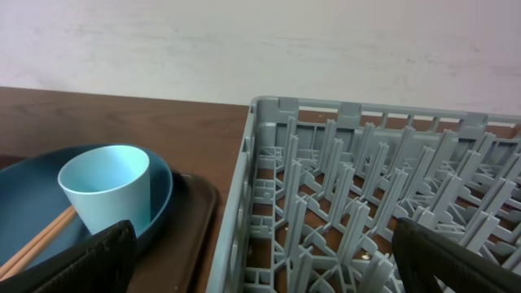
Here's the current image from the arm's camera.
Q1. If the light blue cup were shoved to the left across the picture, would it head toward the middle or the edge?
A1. The edge.

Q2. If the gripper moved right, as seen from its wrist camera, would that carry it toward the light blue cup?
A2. No.

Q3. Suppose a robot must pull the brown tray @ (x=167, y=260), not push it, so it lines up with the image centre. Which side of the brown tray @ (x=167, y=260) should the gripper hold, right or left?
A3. Right.

